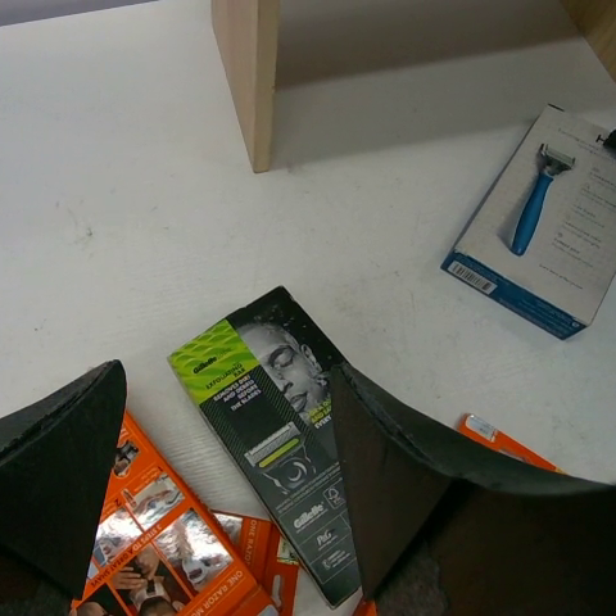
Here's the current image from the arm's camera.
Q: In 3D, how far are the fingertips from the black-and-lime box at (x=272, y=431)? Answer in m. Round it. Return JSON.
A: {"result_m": 0.17}
